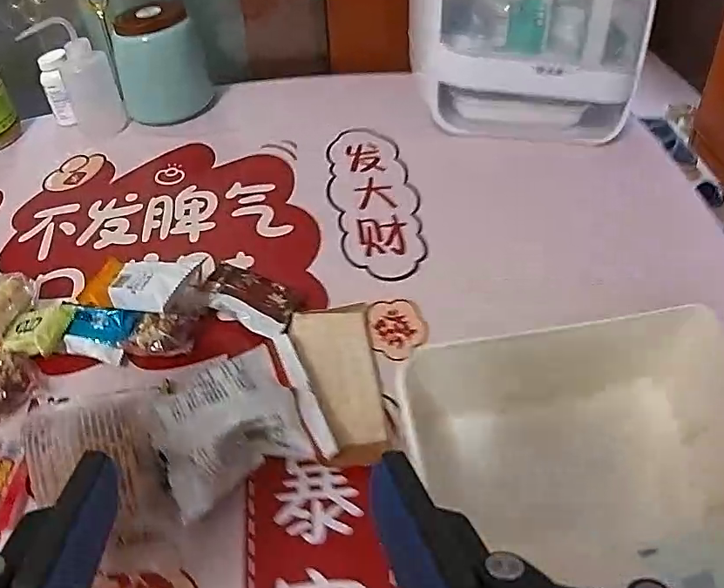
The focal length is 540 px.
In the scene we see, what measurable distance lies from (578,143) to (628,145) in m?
0.080

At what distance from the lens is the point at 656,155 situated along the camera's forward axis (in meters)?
0.590

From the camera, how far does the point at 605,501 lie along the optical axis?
0.324 metres

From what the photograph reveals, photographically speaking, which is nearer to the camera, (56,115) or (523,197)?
(523,197)

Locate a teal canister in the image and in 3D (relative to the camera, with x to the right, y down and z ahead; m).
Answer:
[162, 67], at (-0.214, -0.262, 0.536)

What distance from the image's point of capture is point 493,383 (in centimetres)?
33.7

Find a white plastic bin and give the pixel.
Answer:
(425, 411)

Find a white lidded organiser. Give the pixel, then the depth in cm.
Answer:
[534, 10], 48.6 cm

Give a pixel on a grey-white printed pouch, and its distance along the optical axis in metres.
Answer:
[223, 429], 0.294 metres

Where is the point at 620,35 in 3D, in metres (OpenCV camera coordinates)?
(0.291, -0.271, 0.475)

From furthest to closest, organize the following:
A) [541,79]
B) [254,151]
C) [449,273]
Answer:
[254,151] > [541,79] > [449,273]

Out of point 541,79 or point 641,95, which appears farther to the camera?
point 641,95

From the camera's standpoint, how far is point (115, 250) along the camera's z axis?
1.504ft

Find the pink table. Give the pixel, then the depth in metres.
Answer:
(547,246), 0.478 metres

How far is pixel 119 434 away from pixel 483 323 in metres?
0.281

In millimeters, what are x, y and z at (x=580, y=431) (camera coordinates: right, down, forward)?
(163, 95, 357)

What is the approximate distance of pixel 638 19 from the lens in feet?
1.514

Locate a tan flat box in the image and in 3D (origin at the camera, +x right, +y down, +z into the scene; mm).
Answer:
(342,385), at (-13, 63, 366)

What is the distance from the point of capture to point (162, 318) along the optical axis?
372 millimetres

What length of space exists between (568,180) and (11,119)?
2.287ft

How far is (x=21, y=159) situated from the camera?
1.844 ft

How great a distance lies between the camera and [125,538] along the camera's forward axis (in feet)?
0.922

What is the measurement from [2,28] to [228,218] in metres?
0.477
